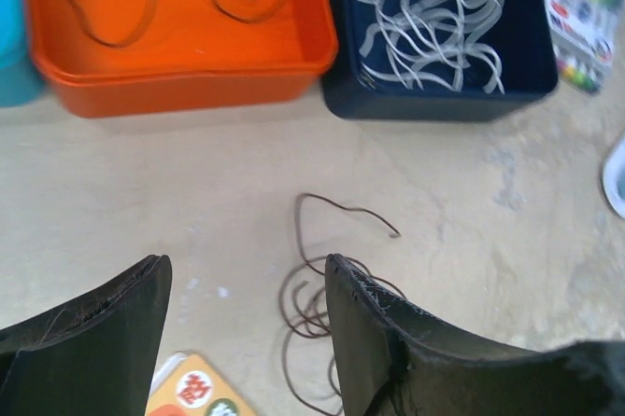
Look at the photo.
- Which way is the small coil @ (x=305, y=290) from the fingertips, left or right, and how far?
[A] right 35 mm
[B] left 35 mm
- [A] right 35 mm
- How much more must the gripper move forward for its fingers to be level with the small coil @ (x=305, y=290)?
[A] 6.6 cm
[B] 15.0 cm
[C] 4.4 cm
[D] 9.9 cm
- [A] 6.6 cm
